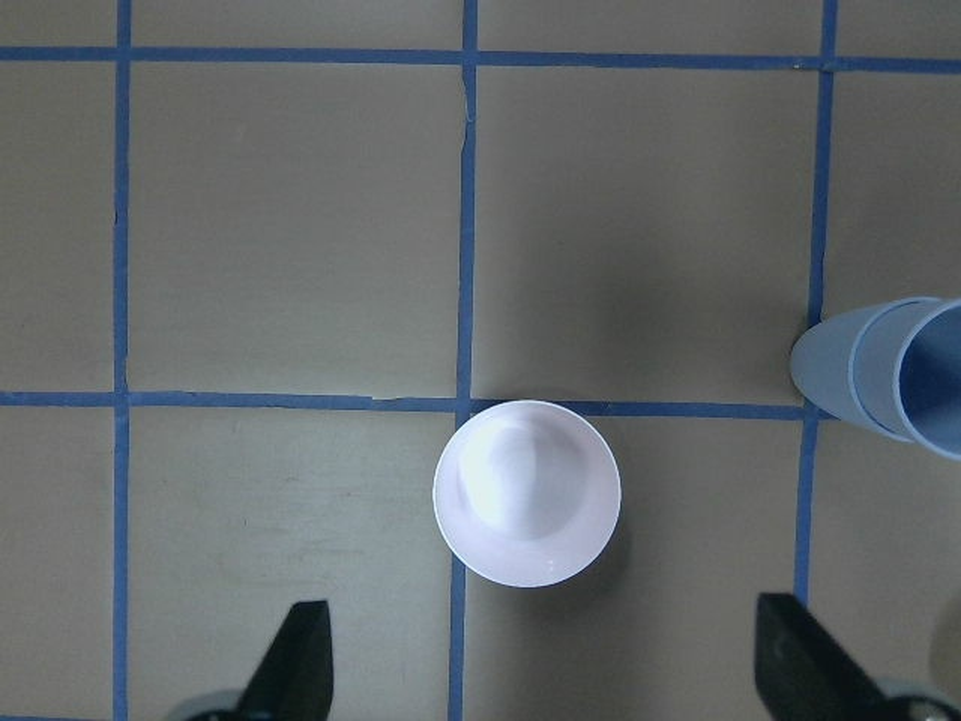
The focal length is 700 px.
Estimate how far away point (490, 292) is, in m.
0.483
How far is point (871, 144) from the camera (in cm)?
46.8
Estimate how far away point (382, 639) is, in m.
0.501
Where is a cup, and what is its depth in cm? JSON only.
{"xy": [526, 479], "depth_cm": 48.5}
